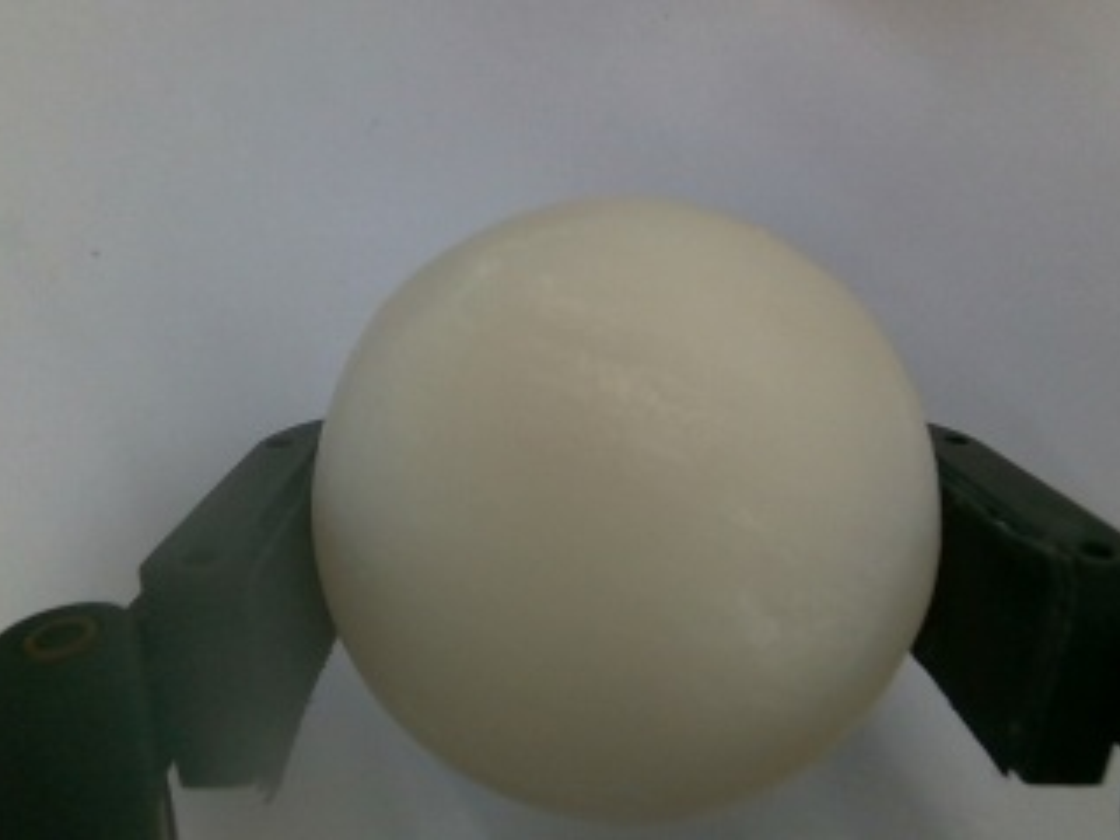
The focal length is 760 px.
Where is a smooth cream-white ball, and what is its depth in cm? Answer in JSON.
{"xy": [628, 491], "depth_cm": 6.7}
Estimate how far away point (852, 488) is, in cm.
7.0
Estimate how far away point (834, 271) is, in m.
0.14
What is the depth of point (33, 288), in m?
0.16
